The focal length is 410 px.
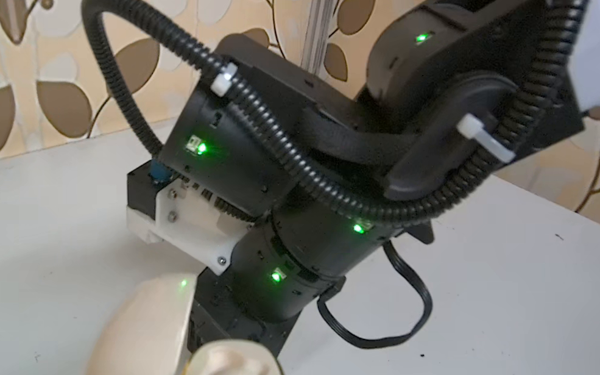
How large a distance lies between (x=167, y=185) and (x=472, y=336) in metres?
0.32

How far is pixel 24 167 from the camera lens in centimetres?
48.8

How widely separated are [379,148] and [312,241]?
2.39 inches

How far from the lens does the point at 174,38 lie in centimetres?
16.5

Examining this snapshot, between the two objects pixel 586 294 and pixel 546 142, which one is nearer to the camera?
pixel 546 142

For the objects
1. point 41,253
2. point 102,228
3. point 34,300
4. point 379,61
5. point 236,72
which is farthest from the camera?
point 102,228

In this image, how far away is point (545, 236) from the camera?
0.59 meters

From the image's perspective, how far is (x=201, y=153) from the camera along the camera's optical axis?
184 mm

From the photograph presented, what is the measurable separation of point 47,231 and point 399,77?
394mm

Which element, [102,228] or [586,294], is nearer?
[102,228]

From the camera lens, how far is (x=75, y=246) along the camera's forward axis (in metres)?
0.39

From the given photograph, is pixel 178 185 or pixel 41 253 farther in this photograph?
pixel 41 253

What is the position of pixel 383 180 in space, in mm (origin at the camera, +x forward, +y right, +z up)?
(173, 32, 3)

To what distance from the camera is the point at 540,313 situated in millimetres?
460

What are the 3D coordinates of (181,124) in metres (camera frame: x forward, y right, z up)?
(0.177, -0.054, 0.026)

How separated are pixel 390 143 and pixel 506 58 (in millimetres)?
50

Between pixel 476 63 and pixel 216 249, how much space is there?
0.18 meters

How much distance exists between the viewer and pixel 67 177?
486 mm

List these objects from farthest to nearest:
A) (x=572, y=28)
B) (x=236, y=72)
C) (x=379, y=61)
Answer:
(x=379, y=61) → (x=236, y=72) → (x=572, y=28)

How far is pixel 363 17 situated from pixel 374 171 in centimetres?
75.0

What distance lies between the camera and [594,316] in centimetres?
47.3

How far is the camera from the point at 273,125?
172mm

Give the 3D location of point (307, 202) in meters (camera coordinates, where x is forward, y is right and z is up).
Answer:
(0.208, 0.002, -0.007)
